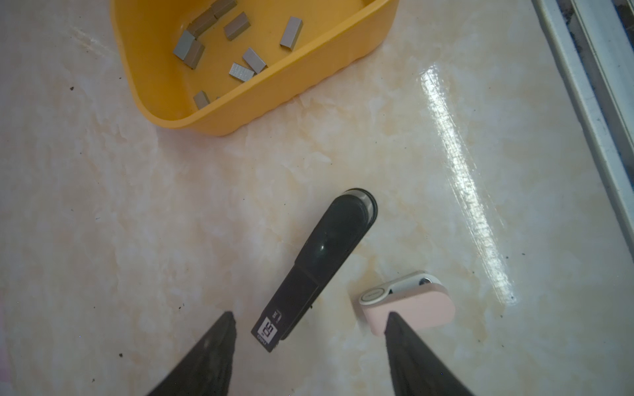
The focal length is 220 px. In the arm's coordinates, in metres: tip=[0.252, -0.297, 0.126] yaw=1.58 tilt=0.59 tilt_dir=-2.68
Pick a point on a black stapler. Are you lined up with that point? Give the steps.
Black stapler: at (322, 250)
Spot straight below the gripper: (332, 279)
Gap right in the image ≈ -0.006 m
Gap up in the image ≈ 0.020 m
Image right, in the arm's axes = (cos(yaw), sin(yaw)) = (cos(1.58), sin(1.58)) = (-0.009, 1.000)
Image up, in the arm's axes = (-sin(yaw), cos(yaw)) = (-1.000, -0.009)
Move = gap right × image right + gap up × image up = -0.006 × (-0.009, 1.000) + 0.020 × (-1.000, -0.009) = (-0.020, -0.006) m
New position = tip + move = (0.252, -0.297) + (-0.020, -0.006) = (0.232, -0.303) m
Distance to move = √((-0.020)² + (-0.006)²) = 0.021 m
Lined up (within 0.02 m)? 0.021 ≥ 0.02, so no
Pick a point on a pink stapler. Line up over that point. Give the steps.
Pink stapler: at (411, 309)
Spot straight below the gripper: (332, 279)
Gap right in the image ≈ 0.054 m
Gap up in the image ≈ -0.018 m
Image right, in the arm's axes = (cos(yaw), sin(yaw)) = (cos(1.58), sin(1.58)) = (-0.009, 1.000)
Image up, in the arm's axes = (-sin(yaw), cos(yaw)) = (-1.000, -0.009)
Move = gap right × image right + gap up × image up = 0.054 × (-0.009, 1.000) + (-0.018) × (-1.000, -0.009) = (0.018, 0.054) m
New position = tip + move = (0.252, -0.297) + (0.018, 0.054) = (0.270, -0.243) m
Distance to move = √(0.018² + 0.054²) = 0.057 m
Lined up to begin with (within 0.02 m)? 0.057 ≥ 0.02, so no
